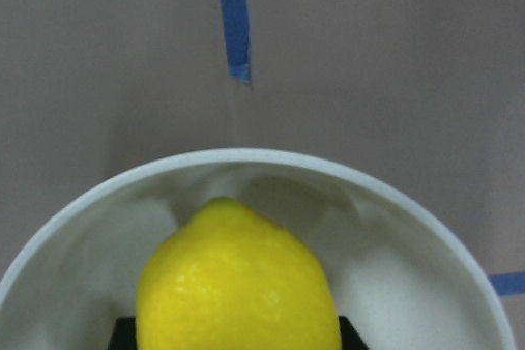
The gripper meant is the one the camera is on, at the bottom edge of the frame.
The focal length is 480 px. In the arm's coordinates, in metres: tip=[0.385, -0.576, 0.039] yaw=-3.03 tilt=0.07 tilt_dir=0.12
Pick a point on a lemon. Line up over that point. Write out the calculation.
Lemon: pixel (235, 312)
Spot straight below the gripper: (231, 341)
Error right in the image ≈ 0.000 m
Error up in the image ≈ 0.022 m
Image right, in the arm's axes = (cos(yaw), sin(yaw)) = (cos(-3.03), sin(-3.03)) = (-0.994, -0.111)
Image up, in the arm's axes = (-sin(yaw), cos(yaw)) = (0.111, -0.994)
Move = error right · image right + error up · image up = 0.000 · (-0.994, -0.111) + 0.022 · (0.111, -0.994) = (0.002, -0.022) m
New position = tip + move = (0.385, -0.576) + (0.002, -0.022) = (0.387, -0.598) m
Distance to move = √(0.002² + (-0.022)²) = 0.022 m
Lined up before moving (within 0.02 m)? 0.022 ≥ 0.02, so no
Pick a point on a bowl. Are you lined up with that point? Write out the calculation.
Bowl: pixel (68, 231)
Spot straight below the gripper: (231, 341)
Error right in the image ≈ -0.058 m
Error up in the image ≈ 0.035 m
Image right, in the arm's axes = (cos(yaw), sin(yaw)) = (cos(-3.03), sin(-3.03)) = (-0.994, -0.111)
Image up, in the arm's axes = (-sin(yaw), cos(yaw)) = (0.111, -0.994)
Move = error right · image right + error up · image up = -0.058 · (-0.994, -0.111) + 0.035 · (0.111, -0.994) = (0.062, -0.028) m
New position = tip + move = (0.385, -0.576) + (0.062, -0.028) = (0.447, -0.604) m
Distance to move = √(0.062² + (-0.028)²) = 0.068 m
Lined up (within 0.02 m)? 0.068 ≥ 0.02, so no
